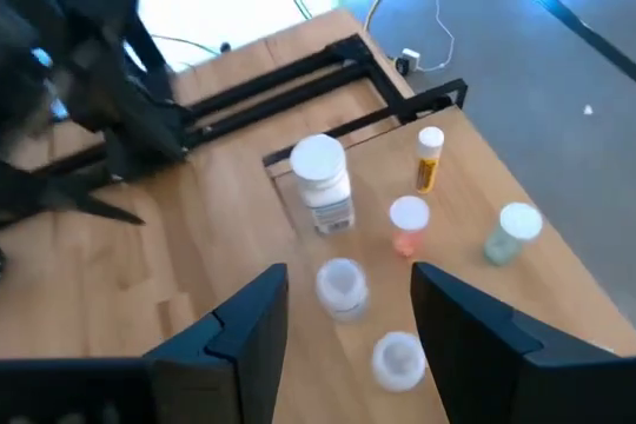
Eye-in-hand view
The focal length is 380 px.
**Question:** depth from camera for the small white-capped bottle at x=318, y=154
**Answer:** Looks like 27.0 cm.

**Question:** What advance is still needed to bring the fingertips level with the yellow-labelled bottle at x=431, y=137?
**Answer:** 18.5 cm in the pointing direction.

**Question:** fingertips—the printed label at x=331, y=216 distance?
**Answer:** The gap is 19.2 cm.

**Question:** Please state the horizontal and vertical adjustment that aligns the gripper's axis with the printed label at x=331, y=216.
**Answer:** The alignment correction needed for the printed label at x=331, y=216 in the tool frame is 0.2 cm to the left and 5.2 cm down.

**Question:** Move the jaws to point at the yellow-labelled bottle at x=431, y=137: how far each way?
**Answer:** Move 7.1 cm to the right and 1.0 cm up.

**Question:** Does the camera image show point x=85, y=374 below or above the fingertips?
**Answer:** Point x=85, y=374 appears below the fingertips in the camera image.

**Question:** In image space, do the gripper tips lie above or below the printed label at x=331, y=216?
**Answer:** The gripper tips appear below the printed label at x=331, y=216 in the shot.

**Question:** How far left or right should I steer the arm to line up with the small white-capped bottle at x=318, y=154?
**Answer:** It comes to 1.2 cm to the left.

